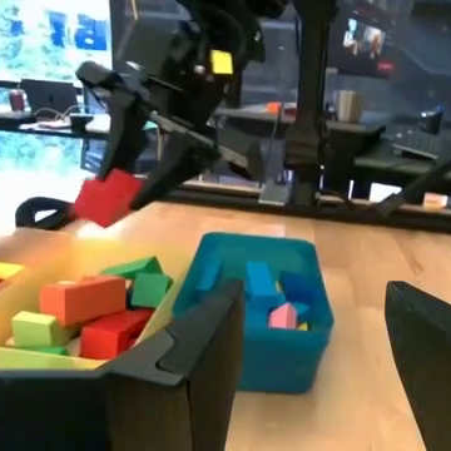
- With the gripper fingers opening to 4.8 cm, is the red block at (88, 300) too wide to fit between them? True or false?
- False
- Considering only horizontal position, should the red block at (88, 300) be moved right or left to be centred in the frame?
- Right
